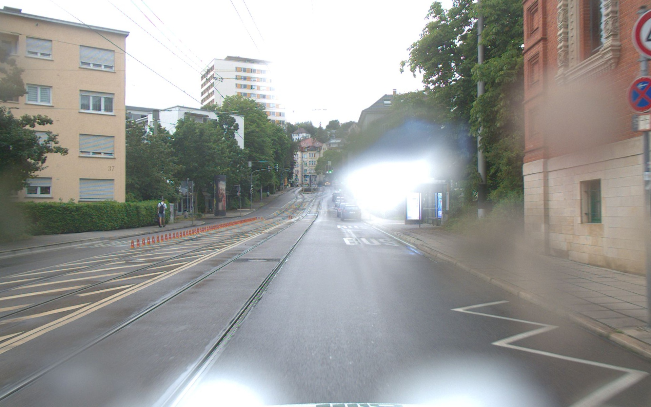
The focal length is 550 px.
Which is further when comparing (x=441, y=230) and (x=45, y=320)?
(x=441, y=230)

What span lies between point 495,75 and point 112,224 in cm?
2286

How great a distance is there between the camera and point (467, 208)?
103 feet

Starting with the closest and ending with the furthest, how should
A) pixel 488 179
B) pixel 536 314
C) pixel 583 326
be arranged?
pixel 583 326 < pixel 536 314 < pixel 488 179

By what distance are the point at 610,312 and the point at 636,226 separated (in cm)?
439

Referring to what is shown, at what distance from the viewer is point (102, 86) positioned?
36309 mm

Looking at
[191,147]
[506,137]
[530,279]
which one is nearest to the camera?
[530,279]

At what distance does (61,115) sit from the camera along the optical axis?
34894 millimetres

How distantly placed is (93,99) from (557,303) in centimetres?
3461

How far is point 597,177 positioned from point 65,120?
1279 inches

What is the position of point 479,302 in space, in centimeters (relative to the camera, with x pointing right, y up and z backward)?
(239, -156, -877)

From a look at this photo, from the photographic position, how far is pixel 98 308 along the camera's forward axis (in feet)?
26.5

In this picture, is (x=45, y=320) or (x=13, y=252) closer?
(x=45, y=320)

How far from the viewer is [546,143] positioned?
15405 mm

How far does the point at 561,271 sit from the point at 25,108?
33.0 meters

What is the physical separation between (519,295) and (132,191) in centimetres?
3850

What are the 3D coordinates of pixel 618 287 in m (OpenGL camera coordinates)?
(5.01, -1.45, -9.52)

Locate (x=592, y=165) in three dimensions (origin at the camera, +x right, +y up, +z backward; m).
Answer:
(6.16, 0.77, -12.89)

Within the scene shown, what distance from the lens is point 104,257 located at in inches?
658

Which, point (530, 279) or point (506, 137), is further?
point (506, 137)

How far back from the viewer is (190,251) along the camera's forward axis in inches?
738

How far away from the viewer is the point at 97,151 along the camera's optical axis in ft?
119

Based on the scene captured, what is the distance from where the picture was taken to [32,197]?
34.0 meters
